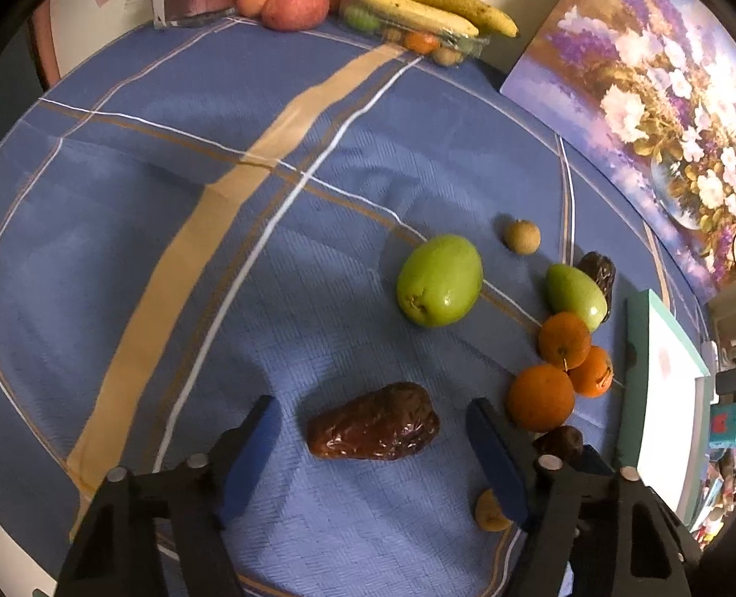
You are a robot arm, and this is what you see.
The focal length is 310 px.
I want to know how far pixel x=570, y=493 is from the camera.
5.3 centimetres
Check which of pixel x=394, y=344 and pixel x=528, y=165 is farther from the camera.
pixel x=528, y=165
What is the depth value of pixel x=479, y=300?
16.8 centimetres
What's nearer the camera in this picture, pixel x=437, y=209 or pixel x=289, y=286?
pixel x=289, y=286
